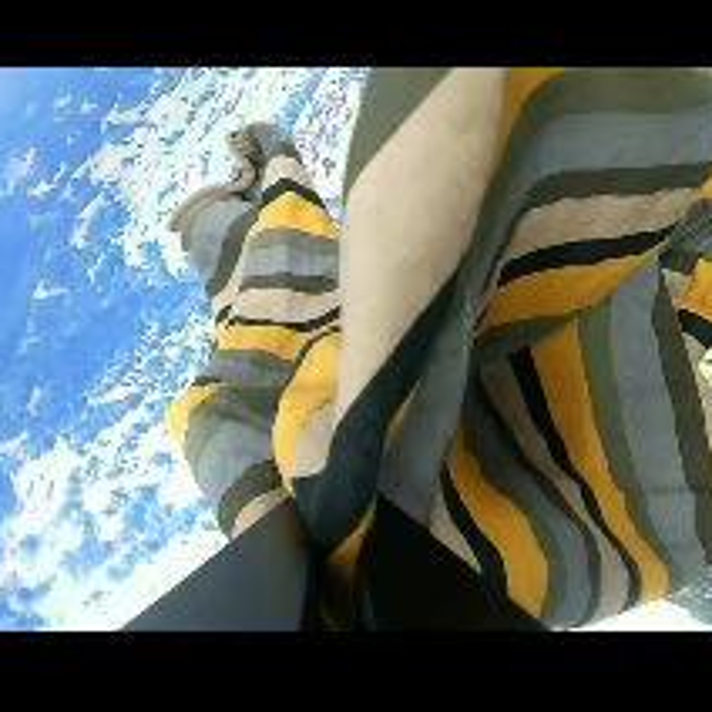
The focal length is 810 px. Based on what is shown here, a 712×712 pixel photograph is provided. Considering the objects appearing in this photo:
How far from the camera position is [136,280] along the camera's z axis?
556 millimetres

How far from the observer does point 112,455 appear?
1.747ft

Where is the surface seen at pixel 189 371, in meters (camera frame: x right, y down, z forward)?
(-0.110, 0.010, 0.531)

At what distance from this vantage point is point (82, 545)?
20.64 inches

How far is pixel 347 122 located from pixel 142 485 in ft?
0.91

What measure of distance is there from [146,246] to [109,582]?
228 mm

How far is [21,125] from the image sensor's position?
60.7 centimetres

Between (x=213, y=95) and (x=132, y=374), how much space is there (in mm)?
206

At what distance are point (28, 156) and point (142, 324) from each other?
6.78 inches

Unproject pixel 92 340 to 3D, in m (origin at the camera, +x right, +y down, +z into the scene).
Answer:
(-0.183, -0.011, 0.554)

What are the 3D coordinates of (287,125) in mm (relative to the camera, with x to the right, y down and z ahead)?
(-47, -157, 551)

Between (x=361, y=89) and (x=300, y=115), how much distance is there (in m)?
0.04

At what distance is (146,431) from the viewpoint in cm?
53.0

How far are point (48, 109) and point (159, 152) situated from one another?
0.349 ft

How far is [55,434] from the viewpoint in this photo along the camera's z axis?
0.55 metres

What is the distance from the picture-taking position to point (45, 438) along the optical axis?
547mm

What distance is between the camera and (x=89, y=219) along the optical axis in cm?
57.6

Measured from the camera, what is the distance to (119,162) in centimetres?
58.0
